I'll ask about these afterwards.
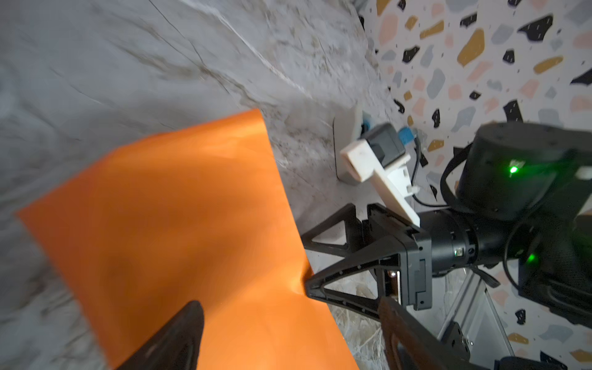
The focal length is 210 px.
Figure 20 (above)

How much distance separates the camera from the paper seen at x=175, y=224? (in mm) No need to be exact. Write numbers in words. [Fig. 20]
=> One hundred thirty-eight millimetres
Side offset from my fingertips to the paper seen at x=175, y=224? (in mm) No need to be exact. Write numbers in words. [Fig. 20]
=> Left: seventy-seven millimetres
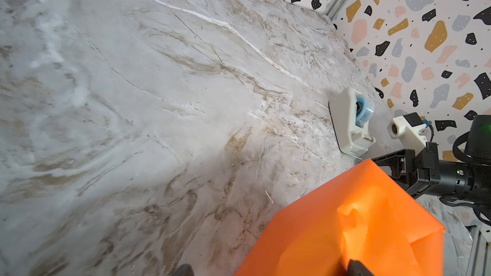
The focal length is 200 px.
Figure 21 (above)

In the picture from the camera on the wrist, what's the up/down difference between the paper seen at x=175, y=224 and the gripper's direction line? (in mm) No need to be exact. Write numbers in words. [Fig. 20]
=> Up: eight millimetres
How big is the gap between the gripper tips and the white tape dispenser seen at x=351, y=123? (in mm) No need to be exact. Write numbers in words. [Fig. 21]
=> Three hundred eleven millimetres
